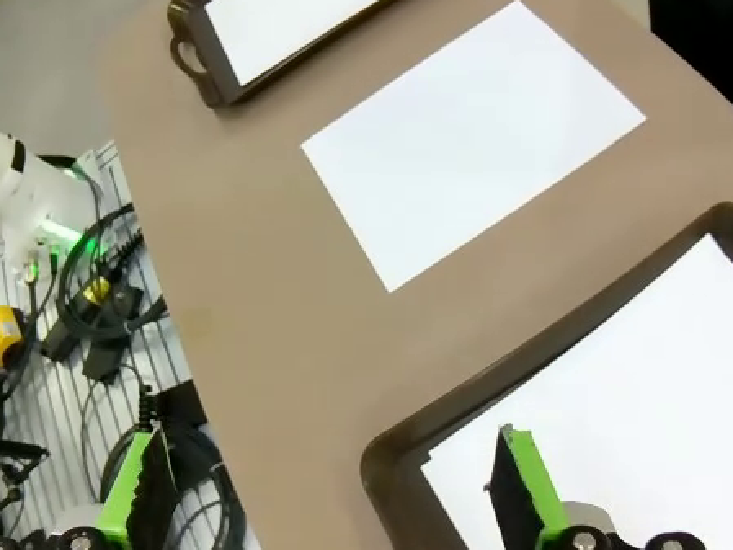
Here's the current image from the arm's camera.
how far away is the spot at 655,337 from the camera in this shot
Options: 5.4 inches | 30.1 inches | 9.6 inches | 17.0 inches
17.0 inches
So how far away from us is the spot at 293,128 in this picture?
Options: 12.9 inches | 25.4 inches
25.4 inches
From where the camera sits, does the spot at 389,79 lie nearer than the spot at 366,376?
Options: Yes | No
No
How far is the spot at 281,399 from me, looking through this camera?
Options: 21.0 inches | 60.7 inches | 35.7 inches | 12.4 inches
21.0 inches
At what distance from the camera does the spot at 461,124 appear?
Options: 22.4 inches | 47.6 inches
22.4 inches
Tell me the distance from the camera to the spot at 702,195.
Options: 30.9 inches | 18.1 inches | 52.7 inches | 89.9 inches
18.1 inches
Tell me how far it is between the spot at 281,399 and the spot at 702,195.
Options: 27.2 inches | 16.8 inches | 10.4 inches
16.8 inches
